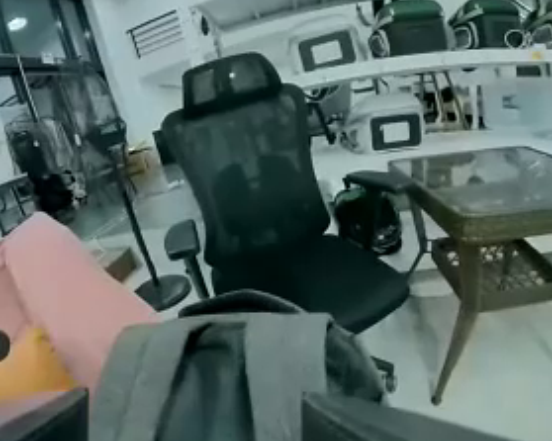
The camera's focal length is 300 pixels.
<question>How far away does the point at [84, 224] sit from the point where this was shot?
A. 2.98 meters
B. 4.76 meters</question>
<answer>A</answer>
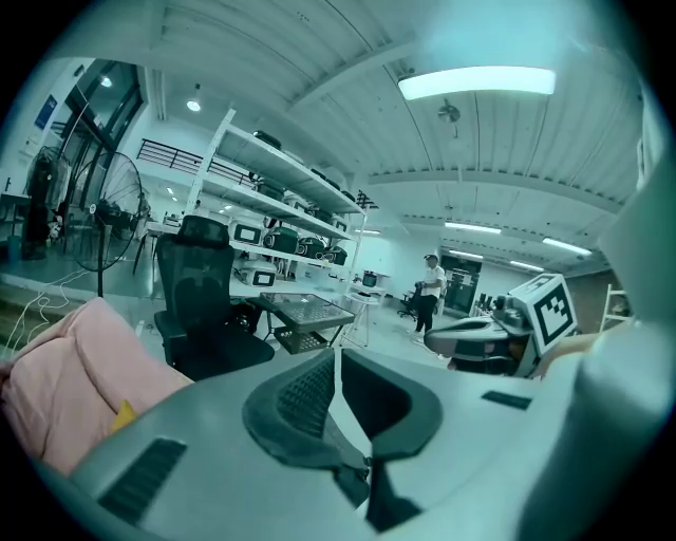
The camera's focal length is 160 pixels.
<question>How far away does the point at [235, 162] sit from the point where this was shot?
A. 0.84 meters
B. 1.33 meters</question>
<answer>B</answer>
